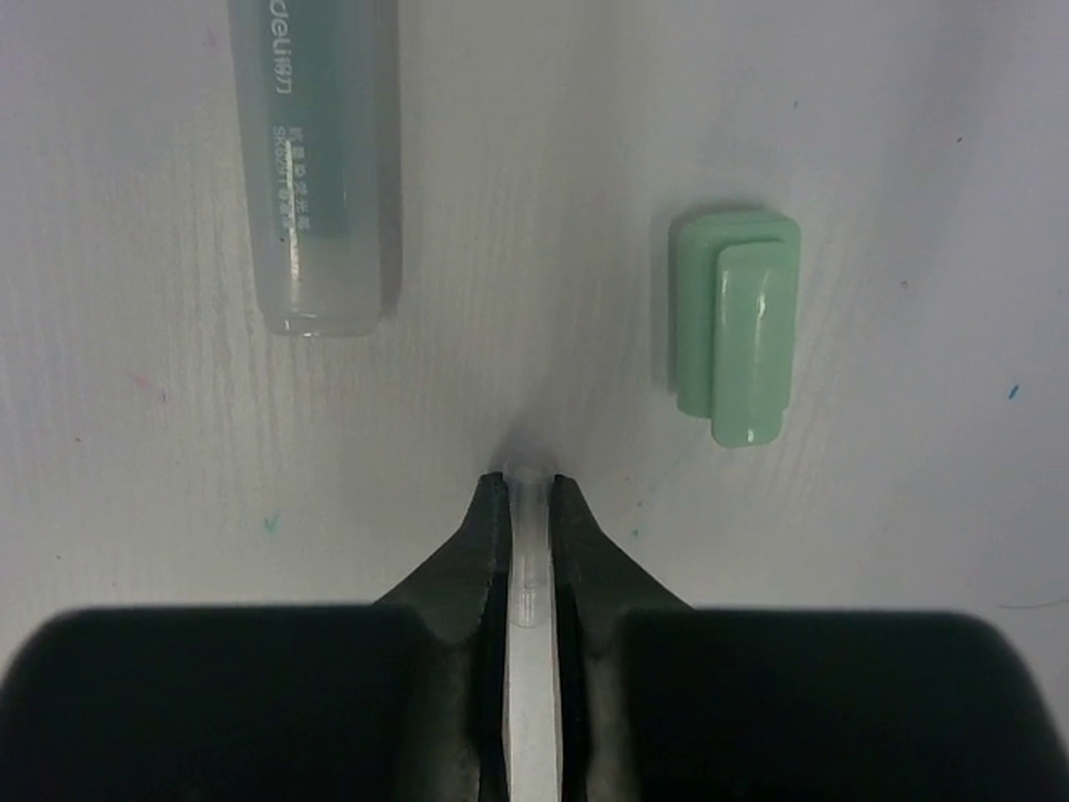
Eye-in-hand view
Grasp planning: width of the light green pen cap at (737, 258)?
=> 2.2 centimeters.
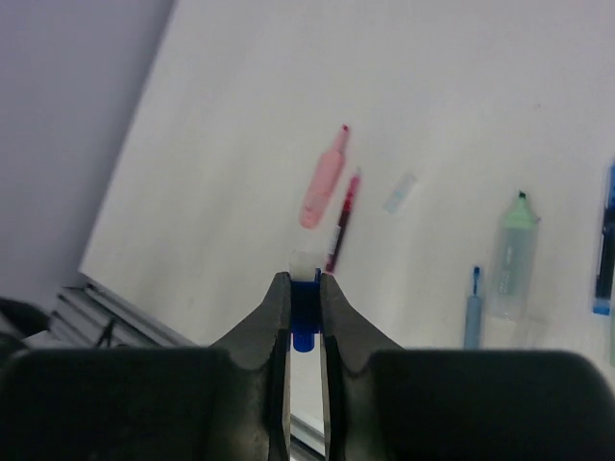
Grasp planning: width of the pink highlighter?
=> 2.8 centimeters.
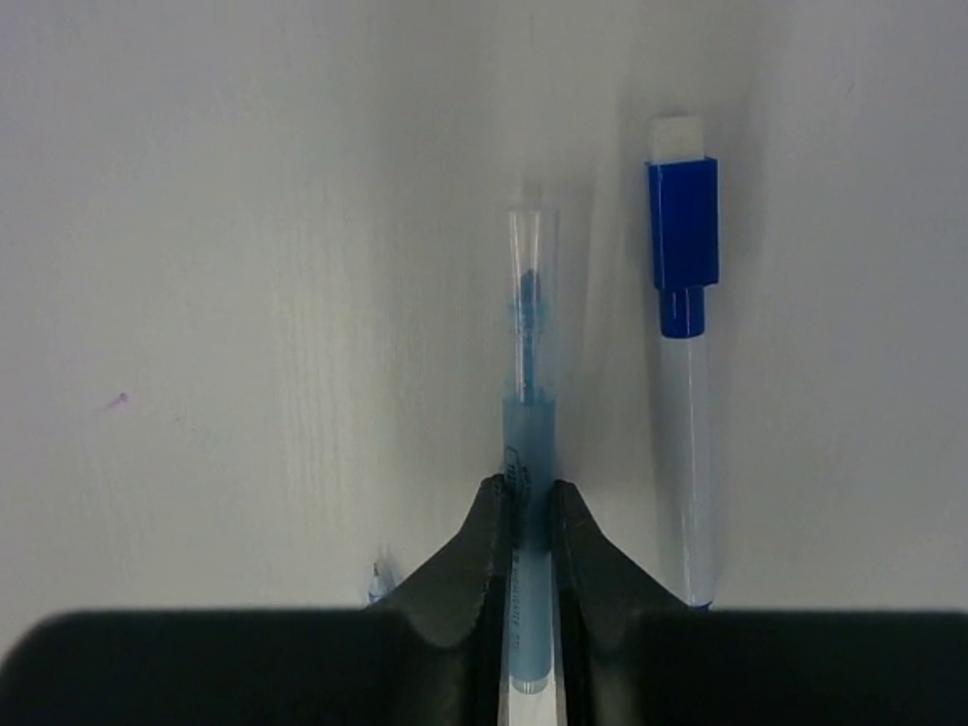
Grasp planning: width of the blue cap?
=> 1.2 centimeters.
